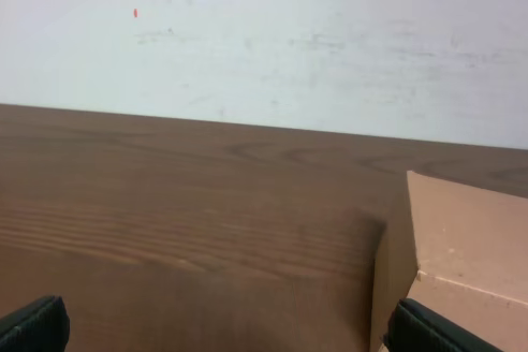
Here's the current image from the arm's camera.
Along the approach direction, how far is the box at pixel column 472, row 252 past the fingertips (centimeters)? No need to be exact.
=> Roughly 10 cm.
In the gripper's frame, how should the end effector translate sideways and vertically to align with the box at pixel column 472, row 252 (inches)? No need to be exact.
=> The gripper should go 6 in right and 2 in down.
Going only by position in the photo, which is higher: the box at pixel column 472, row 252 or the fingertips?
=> The box at pixel column 472, row 252 is higher in the photo.
